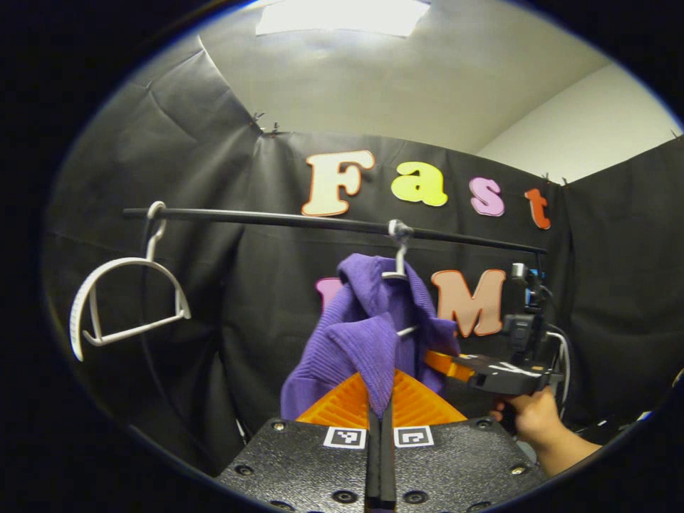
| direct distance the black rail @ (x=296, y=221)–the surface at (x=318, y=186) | 0.590 metres |
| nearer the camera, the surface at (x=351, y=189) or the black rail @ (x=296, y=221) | the black rail @ (x=296, y=221) |
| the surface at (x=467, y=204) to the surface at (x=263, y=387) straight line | 1.080 metres |
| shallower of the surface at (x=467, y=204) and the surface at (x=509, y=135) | the surface at (x=467, y=204) |
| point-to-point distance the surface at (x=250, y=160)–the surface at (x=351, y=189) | 0.468 metres |
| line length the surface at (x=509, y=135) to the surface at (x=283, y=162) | 2.042 metres |
